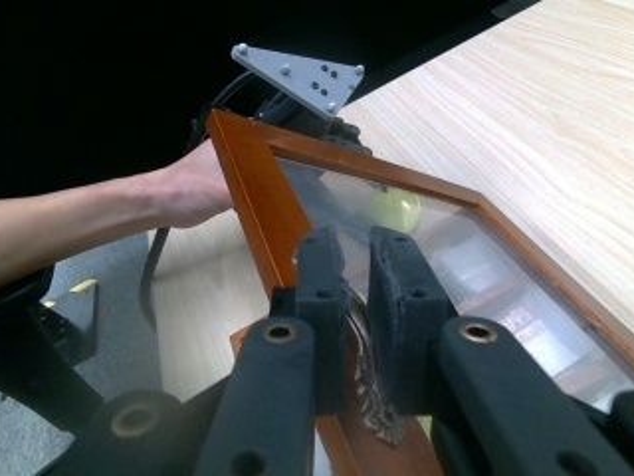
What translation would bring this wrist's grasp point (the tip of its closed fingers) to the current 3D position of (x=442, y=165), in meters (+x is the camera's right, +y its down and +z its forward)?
(0.110, -0.074, 0.294)

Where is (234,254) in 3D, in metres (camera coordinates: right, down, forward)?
(-0.082, 0.017, 0.428)

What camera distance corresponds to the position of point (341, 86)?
28.5 centimetres

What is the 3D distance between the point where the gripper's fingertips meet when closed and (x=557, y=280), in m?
0.207

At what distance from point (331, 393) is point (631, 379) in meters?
0.206

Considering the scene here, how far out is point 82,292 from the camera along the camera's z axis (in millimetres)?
1582

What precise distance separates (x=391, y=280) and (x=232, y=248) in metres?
0.364

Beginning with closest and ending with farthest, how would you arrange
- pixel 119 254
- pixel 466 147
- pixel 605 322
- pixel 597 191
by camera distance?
pixel 605 322 → pixel 597 191 → pixel 466 147 → pixel 119 254

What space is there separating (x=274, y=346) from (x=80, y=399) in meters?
0.547

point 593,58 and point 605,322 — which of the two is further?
point 593,58

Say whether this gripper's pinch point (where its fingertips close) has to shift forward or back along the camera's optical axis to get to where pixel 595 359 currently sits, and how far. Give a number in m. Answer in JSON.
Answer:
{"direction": "forward", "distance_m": 0.110}

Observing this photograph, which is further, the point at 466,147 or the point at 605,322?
the point at 466,147

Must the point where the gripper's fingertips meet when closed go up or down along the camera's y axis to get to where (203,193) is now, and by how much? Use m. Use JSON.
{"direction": "up", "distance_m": 0.042}

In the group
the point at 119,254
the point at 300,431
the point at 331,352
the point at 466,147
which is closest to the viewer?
the point at 300,431

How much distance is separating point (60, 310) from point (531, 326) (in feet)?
5.603

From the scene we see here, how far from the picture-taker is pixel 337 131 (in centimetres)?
34.5

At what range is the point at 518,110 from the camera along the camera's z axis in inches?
16.43

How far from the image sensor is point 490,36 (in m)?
0.507

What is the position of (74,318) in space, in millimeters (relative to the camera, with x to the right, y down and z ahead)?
(-854, 283, 1502)

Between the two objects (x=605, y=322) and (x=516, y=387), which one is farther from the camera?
(x=605, y=322)

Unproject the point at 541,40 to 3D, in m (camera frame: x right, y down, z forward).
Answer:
(0.246, -0.216, 0.469)

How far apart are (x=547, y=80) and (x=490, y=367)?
1.489 ft

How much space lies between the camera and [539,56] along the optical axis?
45.4 cm

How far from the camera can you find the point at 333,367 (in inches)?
3.24

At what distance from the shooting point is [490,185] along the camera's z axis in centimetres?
37.2

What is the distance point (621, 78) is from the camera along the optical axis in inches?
15.59

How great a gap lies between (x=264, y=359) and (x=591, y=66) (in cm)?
48.6
